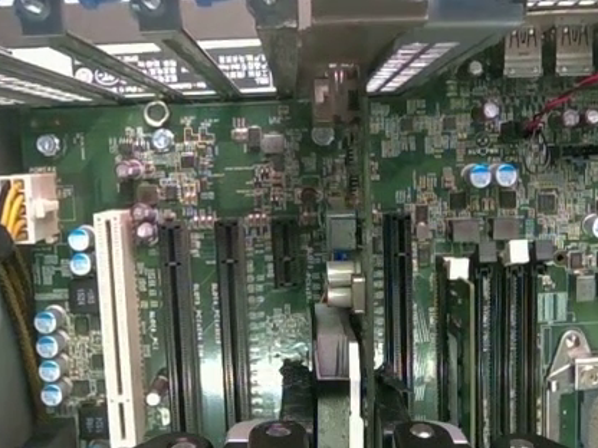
Along the viewing direction, how far away is the spot at pixel 173,86? Answer in centimeters. Roughly is fine. Use a full sentence. Answer: The spot at pixel 173,86 sits 18 centimetres from the camera.
For this image, determine the depth of the spot at pixel 278,405. Answer in centimeters. Roughly is fine. Use a full sentence. Answer: The spot at pixel 278,405 is at a depth of 22 centimetres.
how far apart the spot at pixel 94,325 and the spot at pixel 278,405
Answer in centimeters. Roughly is fine. Use a full sentence. Answer: The vector from the spot at pixel 94,325 to the spot at pixel 278,405 has a length of 8 centimetres.
